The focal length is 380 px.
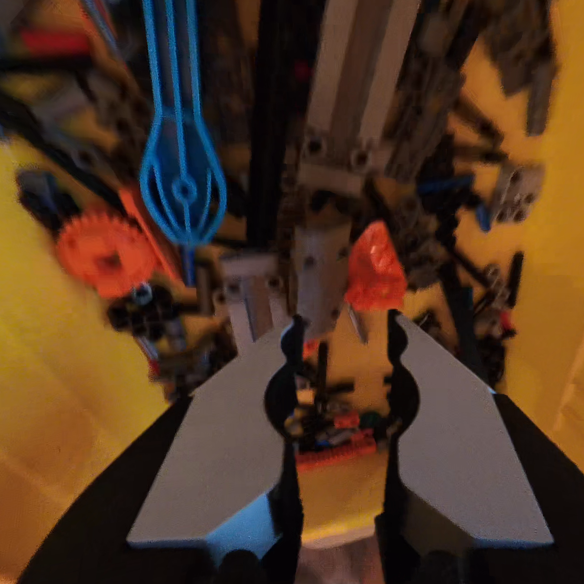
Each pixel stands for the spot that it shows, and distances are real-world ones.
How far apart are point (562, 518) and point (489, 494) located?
1.2 cm

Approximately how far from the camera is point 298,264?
0.494 feet

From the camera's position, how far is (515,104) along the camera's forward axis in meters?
0.142

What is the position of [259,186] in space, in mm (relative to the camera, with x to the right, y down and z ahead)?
(-9, -34, 141)

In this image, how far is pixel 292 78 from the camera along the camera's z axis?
0.431 feet

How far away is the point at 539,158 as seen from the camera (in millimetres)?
150

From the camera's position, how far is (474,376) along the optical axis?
0.091 meters

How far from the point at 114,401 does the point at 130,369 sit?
1.8 centimetres

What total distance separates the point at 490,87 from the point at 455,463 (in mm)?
132

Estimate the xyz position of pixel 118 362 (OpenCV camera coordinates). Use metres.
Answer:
(-0.069, 0.031, 0.167)

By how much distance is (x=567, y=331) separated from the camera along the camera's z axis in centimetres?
15.2

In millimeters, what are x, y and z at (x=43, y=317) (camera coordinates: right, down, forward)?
(-78, 11, 137)

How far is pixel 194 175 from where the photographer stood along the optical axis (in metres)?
0.139

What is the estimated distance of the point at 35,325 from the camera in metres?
0.134

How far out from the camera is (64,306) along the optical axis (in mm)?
147

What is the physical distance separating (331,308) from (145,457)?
10.6 cm

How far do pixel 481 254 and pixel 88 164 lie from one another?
0.157 m
